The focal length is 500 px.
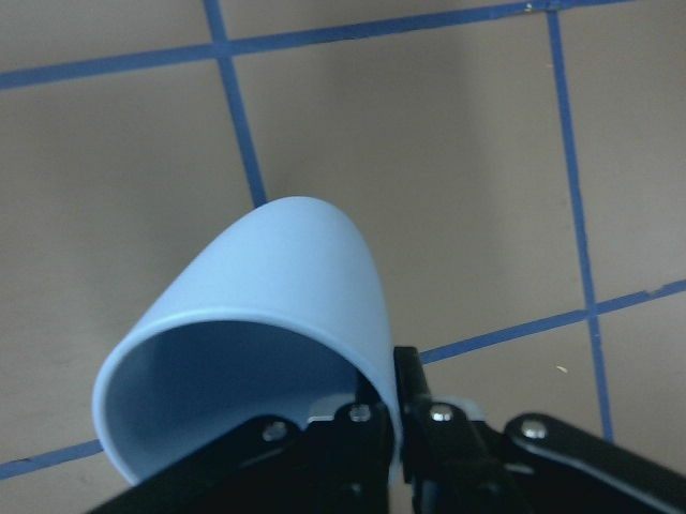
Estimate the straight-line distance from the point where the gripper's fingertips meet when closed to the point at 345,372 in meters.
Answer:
0.02

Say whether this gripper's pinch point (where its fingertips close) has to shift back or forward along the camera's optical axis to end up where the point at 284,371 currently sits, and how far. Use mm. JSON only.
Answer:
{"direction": "forward", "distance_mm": 28}

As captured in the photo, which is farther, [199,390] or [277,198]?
[277,198]

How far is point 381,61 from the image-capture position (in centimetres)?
34.5

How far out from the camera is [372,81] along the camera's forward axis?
0.35 m

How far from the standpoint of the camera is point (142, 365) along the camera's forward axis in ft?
0.47

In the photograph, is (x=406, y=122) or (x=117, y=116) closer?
(x=117, y=116)

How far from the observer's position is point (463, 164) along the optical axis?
367mm

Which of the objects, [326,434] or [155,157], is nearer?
[326,434]

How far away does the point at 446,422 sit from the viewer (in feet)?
0.36

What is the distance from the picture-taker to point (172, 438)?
150 mm

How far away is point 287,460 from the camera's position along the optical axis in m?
0.10

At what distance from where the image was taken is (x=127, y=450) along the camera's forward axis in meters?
0.14

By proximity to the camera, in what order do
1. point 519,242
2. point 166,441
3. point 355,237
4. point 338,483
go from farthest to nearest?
point 519,242 → point 355,237 → point 166,441 → point 338,483

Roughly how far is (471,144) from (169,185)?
0.21m

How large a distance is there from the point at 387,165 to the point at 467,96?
3.07 inches

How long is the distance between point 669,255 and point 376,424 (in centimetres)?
40.2

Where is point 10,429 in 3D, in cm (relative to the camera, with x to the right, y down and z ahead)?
(-22.1, 11.3, 32.2)

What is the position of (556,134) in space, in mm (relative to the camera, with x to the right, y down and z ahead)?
(156, -92, 381)

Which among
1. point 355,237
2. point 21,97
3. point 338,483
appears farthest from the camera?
point 21,97

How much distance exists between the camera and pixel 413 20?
13.63 inches

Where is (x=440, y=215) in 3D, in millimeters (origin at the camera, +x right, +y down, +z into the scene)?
(65, -29, 368)

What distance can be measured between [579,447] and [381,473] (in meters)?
0.04

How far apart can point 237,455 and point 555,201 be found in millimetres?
350

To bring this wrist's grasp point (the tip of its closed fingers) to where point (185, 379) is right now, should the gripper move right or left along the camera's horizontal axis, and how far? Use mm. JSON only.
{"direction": "left", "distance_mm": 65}

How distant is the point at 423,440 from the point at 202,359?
94 mm

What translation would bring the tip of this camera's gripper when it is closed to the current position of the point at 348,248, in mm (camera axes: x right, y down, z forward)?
(-12, -41, 13)
